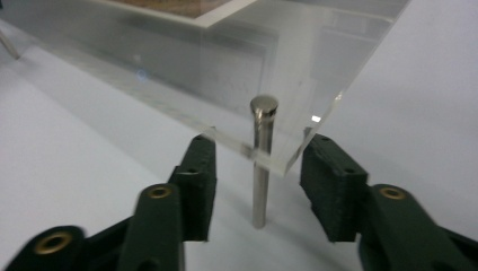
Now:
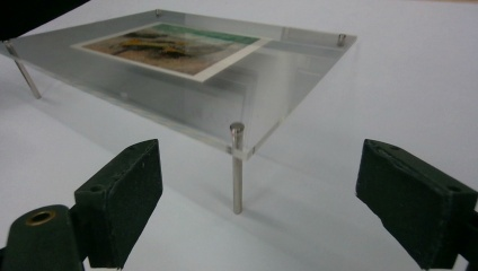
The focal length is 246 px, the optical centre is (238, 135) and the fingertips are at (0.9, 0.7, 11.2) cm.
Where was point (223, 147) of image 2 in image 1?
[238, 146]
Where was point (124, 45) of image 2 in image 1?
out of view
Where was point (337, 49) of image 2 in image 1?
out of view
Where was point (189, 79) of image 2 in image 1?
[190, 24]
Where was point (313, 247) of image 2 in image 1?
out of view
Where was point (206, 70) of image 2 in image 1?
[214, 11]
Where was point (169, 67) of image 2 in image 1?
[162, 8]
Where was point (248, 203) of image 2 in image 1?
[273, 216]
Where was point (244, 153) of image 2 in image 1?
[272, 160]
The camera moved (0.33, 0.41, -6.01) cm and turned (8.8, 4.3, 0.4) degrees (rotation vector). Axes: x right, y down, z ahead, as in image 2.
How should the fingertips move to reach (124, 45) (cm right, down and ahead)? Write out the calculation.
Same point in image 1: out of view, so can't triangulate
Estimated depth: about 25.7 cm
Right of the camera = (x - centre x) * depth / focal length = (124 - 238) * 25.7 / 246 = -11.9 cm
Down from the camera = (y - centre y) * depth / focal length = (45 - 135) * 25.7 / 246 = -9.4 cm
From the fingertips = (right, down, depth) - fingertips = (-11.9, -9.4, 25.7) - (0.9, 0.7, 11.2) = (-12.8, -10.1, 14.5) cm
Between the fingers? no
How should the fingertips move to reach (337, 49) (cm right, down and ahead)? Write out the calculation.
Same point in image 1: out of view, so can't triangulate
Estimated depth: about 26.8 cm
Right of the camera = (x - centre x) * depth / focal length = (337 - 238) * 26.8 / 246 = 10.8 cm
Down from the camera = (y - centre y) * depth / focal length = (49 - 135) * 26.8 / 246 = -9.4 cm
From the fingertips = (right, down, depth) - fingertips = (10.8, -9.4, 26.8) - (0.9, 0.7, 11.2) = (9.9, -10.1, 15.6) cm
Between the fingers? no
